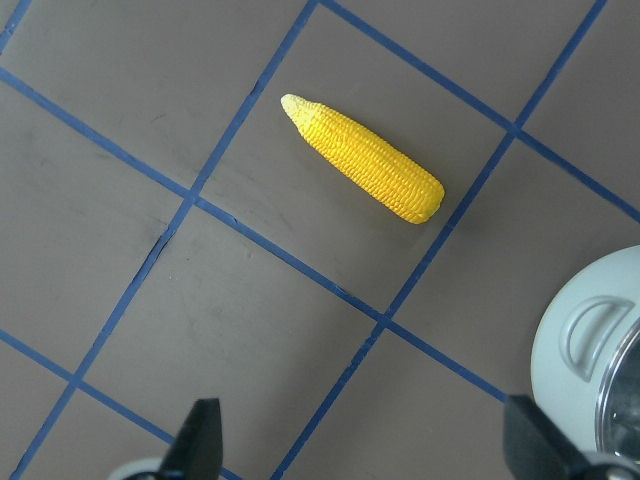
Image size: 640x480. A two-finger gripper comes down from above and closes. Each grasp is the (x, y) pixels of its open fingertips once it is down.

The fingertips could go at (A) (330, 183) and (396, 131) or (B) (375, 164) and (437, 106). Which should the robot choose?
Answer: A

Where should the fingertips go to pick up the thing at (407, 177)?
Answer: [[337, 183], [380, 126]]

